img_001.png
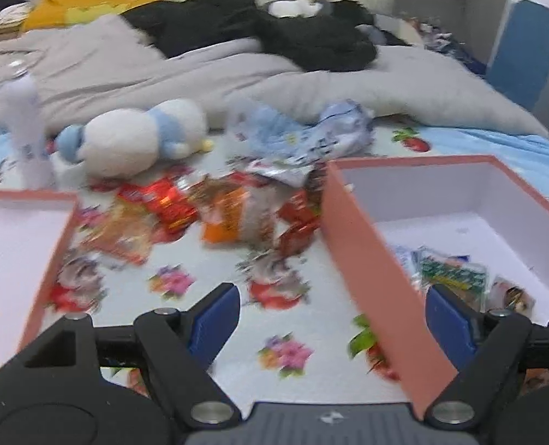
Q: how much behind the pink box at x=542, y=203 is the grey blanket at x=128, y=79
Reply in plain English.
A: With the pink box at x=542, y=203 set to zero depth, the grey blanket at x=128, y=79 sits at 11.7 inches.
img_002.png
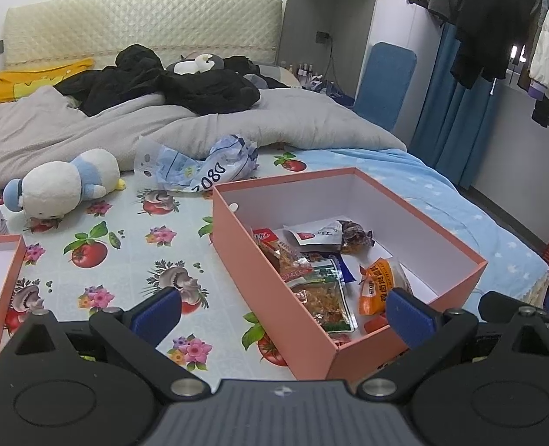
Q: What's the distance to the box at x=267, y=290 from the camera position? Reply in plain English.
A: Along the camera's viewing axis, the box at x=267, y=290 is 15.6 inches out.
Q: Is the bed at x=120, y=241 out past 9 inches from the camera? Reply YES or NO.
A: YES.
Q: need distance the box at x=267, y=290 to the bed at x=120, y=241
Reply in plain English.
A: In the real scene, the box at x=267, y=290 and the bed at x=120, y=241 are separated by 12.4 inches, point to point.
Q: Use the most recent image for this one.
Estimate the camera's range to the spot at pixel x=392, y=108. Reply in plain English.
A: The camera sees the spot at pixel x=392, y=108 at a depth of 69.8 inches.
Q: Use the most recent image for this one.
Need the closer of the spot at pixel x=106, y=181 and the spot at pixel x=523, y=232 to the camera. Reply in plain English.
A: Of the spot at pixel x=106, y=181 and the spot at pixel x=523, y=232, nearest the camera position is the spot at pixel x=106, y=181.
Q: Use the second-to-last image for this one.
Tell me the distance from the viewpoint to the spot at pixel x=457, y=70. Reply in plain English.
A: The z-distance from the camera to the spot at pixel x=457, y=70 is 45.3 inches.
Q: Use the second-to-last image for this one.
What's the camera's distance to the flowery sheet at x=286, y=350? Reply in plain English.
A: The camera sees the flowery sheet at x=286, y=350 at a depth of 17.3 inches.
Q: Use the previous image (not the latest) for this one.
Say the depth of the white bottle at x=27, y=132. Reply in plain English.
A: The picture puts the white bottle at x=27, y=132 at a depth of 20.0 inches.
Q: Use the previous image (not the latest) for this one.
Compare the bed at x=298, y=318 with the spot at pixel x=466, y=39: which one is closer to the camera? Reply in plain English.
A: For the bed at x=298, y=318 versus the spot at pixel x=466, y=39, closer to the camera is the bed at x=298, y=318.
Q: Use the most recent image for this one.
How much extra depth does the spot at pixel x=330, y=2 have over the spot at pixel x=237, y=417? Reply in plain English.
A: The camera's distance to the spot at pixel x=330, y=2 is greater than its distance to the spot at pixel x=237, y=417 by 74.0 inches.
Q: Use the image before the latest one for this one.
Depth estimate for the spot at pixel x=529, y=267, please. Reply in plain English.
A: The camera sees the spot at pixel x=529, y=267 at a depth of 22.0 inches.
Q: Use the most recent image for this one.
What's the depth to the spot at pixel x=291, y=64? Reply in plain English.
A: The camera sees the spot at pixel x=291, y=64 at a depth of 84.3 inches.
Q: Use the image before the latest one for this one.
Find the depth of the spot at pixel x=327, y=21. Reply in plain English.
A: In camera coordinates, the spot at pixel x=327, y=21 has a depth of 44.6 inches.
